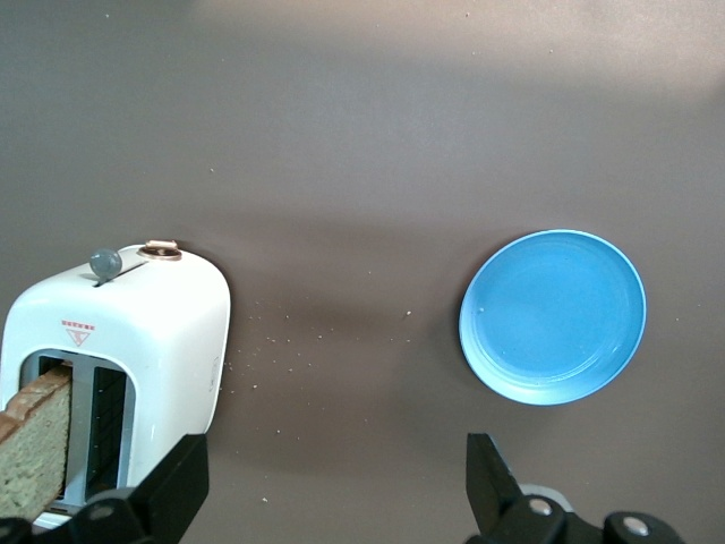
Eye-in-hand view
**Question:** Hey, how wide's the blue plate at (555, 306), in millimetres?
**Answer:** 197mm or so.

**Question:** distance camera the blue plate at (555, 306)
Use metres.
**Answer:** I'd estimate 0.483m.

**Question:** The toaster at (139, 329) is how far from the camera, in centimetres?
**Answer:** Looks like 32.4cm.

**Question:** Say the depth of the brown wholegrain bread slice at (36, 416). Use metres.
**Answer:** The camera is 0.310m from the brown wholegrain bread slice at (36, 416).

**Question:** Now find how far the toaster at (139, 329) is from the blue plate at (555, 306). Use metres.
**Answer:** I get 0.409m.

